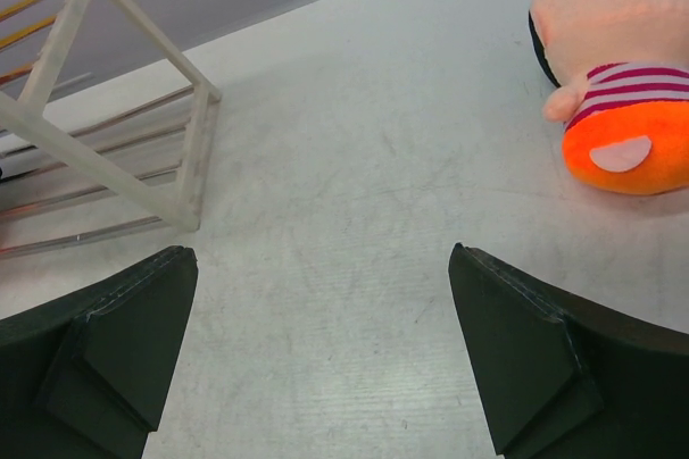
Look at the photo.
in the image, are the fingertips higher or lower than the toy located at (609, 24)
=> lower
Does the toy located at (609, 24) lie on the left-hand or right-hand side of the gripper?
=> right
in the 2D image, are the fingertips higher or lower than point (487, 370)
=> higher
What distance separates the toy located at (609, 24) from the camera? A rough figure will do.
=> 276 mm
